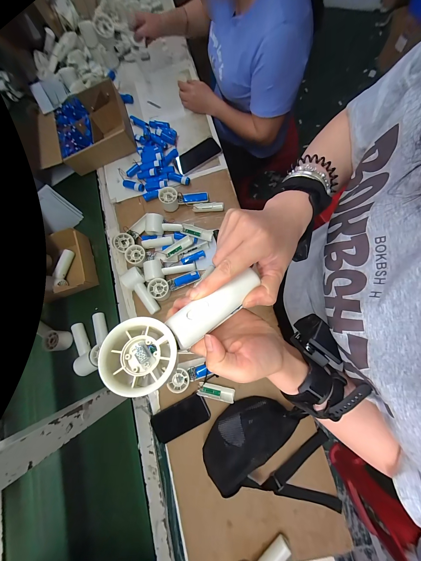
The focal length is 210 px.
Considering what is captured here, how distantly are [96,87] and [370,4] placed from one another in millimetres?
2385

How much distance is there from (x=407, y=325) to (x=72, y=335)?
29.30 inches

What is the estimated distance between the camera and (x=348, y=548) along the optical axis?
456mm

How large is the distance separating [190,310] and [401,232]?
0.191 meters

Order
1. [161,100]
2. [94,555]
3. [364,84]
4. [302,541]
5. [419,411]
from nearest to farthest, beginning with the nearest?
[419,411], [302,541], [94,555], [161,100], [364,84]

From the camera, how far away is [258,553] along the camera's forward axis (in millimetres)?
471

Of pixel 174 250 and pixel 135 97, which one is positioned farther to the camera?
pixel 135 97

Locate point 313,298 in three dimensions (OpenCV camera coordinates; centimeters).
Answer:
(15.3, 2.6, 30.7)

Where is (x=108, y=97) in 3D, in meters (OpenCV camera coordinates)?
(-0.363, -0.648, 0.731)

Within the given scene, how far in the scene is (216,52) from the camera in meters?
0.620

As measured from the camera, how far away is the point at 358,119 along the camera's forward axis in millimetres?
239

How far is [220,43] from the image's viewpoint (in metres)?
0.589

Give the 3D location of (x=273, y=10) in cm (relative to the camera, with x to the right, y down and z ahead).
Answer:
(14.5, -61.9, 47.2)

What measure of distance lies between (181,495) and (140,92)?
49.69 inches

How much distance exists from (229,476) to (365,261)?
1.598 ft

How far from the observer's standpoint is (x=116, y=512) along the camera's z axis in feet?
2.144

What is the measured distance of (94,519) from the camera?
2.046ft

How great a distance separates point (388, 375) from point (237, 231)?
168 millimetres

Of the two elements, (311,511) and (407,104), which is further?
(311,511)

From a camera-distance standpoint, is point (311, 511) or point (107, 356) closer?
point (107, 356)

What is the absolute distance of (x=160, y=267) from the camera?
59.1 centimetres

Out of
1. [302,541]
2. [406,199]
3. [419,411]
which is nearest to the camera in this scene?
[419,411]

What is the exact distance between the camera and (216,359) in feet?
0.562
